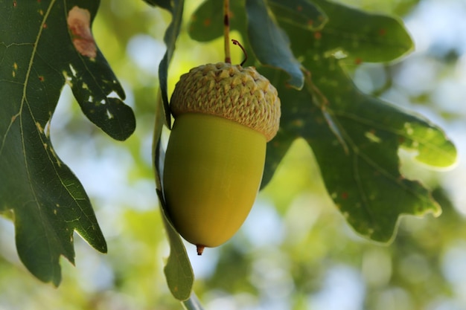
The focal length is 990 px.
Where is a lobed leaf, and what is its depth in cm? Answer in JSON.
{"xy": [359, 148], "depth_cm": 20.3}
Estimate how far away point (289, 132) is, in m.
0.20
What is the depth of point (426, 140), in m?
0.20
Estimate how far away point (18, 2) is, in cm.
15.9
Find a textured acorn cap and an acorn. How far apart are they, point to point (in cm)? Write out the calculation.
Textured acorn cap: at (229, 96), depth: about 15.3 cm
Acorn: at (216, 150), depth: about 14.8 cm
Difference across the image: about 0.9 cm
Depth difference = 15.3 - 14.8 = 0.5 cm
Distance = sqrt(difference across the image^2 + depth difference^2) = sqrt(0.9^2 + 0.5^2) = 1.0 cm
